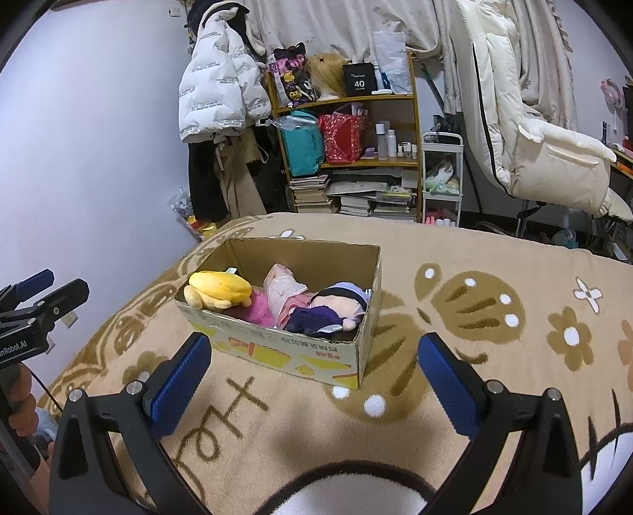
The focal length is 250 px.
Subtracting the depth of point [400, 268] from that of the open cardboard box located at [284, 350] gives -18.1 centimetres.
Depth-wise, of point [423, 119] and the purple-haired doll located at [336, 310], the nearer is the purple-haired doll located at [336, 310].
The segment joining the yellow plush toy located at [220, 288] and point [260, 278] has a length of 14.5 centimetres.
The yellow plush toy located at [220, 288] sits 26.4 centimetres from the camera.
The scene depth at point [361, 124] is 103.8 centimetres.
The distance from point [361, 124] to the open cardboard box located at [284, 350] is 110.5 centimetres.
